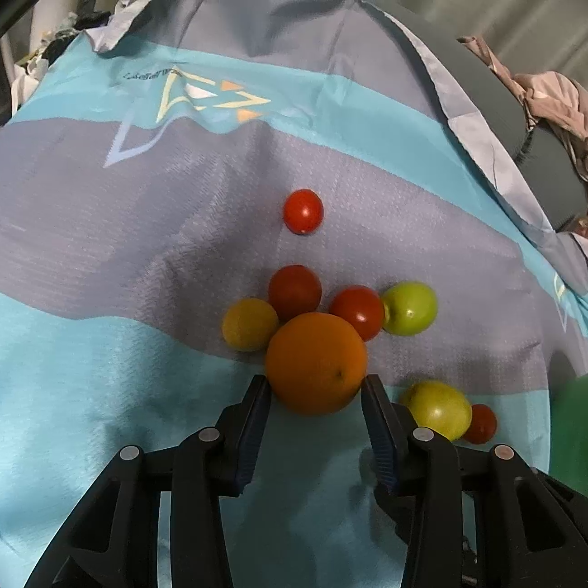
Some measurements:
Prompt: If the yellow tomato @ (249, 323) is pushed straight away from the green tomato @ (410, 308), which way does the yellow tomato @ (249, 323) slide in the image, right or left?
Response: Left

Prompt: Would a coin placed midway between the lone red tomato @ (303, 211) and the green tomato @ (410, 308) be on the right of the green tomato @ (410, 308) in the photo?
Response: No

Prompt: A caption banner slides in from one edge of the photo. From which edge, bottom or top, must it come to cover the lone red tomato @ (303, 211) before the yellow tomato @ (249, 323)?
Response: Top

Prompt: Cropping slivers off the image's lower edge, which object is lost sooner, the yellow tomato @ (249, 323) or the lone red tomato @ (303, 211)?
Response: The yellow tomato

